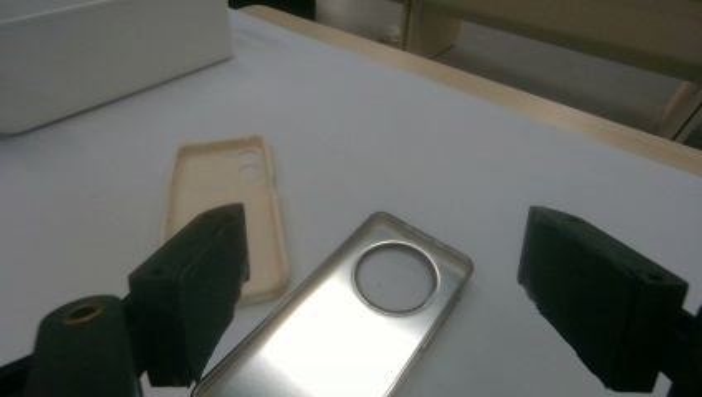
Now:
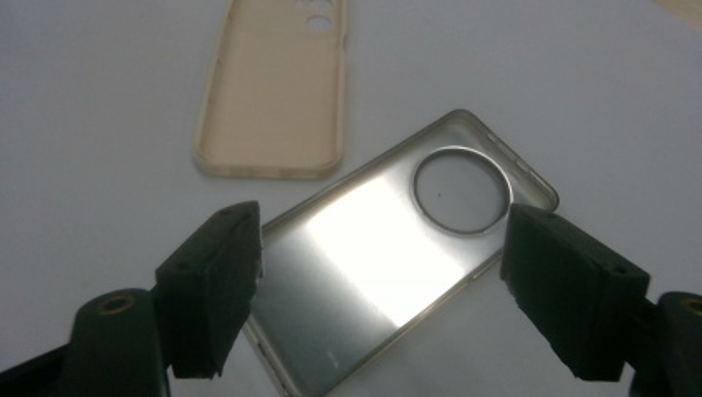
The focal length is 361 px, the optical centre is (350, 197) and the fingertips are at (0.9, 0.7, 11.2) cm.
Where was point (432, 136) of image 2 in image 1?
[362, 238]
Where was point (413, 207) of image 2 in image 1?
[359, 301]
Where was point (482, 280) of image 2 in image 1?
[431, 349]
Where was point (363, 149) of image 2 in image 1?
[306, 265]
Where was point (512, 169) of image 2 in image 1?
[432, 248]
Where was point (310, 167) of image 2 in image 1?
[264, 289]
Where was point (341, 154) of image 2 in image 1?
[289, 272]
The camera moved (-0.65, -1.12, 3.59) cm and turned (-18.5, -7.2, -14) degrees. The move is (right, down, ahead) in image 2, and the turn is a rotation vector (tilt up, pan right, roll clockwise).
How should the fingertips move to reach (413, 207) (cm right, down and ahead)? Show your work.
Match in image 1: (359, 301)
Lens distortion: small
Corrected for the turn = (359, 301) rotated by (18.5, 7.2, 14) degrees = (393, 188)
Shift in x = 393 − 413 = -20 px
Pixels from centre = 393 − 350 = 43 px
Depth = (focal length × move right − pixels from centre × move ahead) / shift = (361 × (-0.65) − 43 × 3.59) / (-20) = (-234.65 − 154.37) / (-20) = -389.02 / (-20) = 19.5 cm
Right of the camera = (x − centre x) × depth / focal length = (413 − 350) × 19.5 / 361 = 3.4 cm
Down from the camera = (y − centre y) × depth / focal length = (207 − 197) × 19.5 / 361 = 0.5 cm
Offset = (right, down, depth) − fingertips = (3.4, 0.5, 19.5) − (0.9, 0.7, 11.2) = (2.5, -0.2, 8.3) cm
Is that point where the fingertips would close? no
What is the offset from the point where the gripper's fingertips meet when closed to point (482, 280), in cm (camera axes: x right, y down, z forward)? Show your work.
Match in image 1: (431, 349)
Lens distortion: small
Corrected for the turn = (431, 349) rotated by (18.5, 7.2, 14) degrees = (447, 247)
Shift in x = 447 − 482 = -35 px
Pixels from centre = 447 − 350 = 97 px
Depth = (focal length × move right − pixels from centre × move ahead) / shift = (361 × (-0.65) − 97 × 3.59) / (-35) = (-234.65 − 348.23) / (-35) = -582.88 / (-35) = 16.7 cm
Right of the camera = (x − centre x) × depth / focal length = (482 − 350) × 16.7 / 361 = 6.1 cm
Down from the camera = (y − centre y) × depth / focal length = (280 − 197) × 16.7 / 361 = 3.8 cm
Offset = (right, down, depth) − fingertips = (6.1, 3.8, 16.7) − (0.9, 0.7, 11.2) = (5.2, 3.1, 5.5) cm
Is that point where the fingertips would close? no
